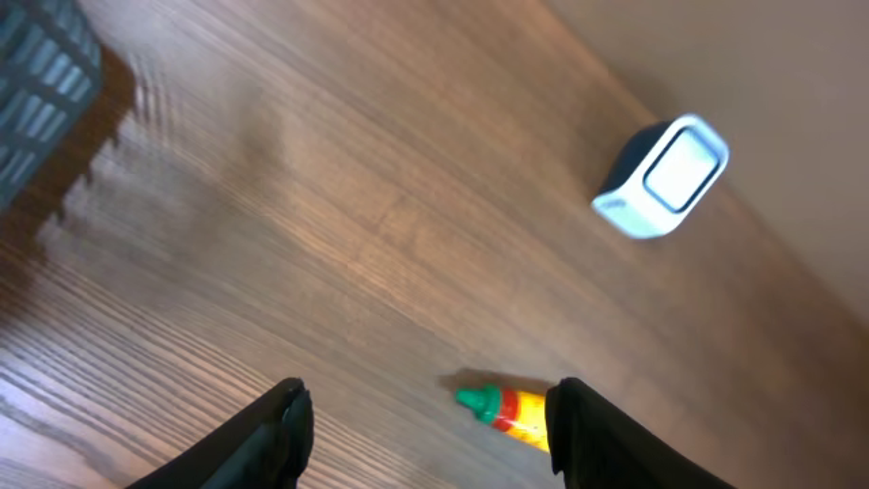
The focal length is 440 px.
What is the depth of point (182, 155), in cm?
39.5
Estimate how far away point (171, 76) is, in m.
0.393
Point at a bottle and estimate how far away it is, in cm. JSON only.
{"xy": [511, 409], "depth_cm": 45.3}
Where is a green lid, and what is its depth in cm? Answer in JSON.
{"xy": [481, 400], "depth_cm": 45.9}
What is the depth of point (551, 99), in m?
0.519
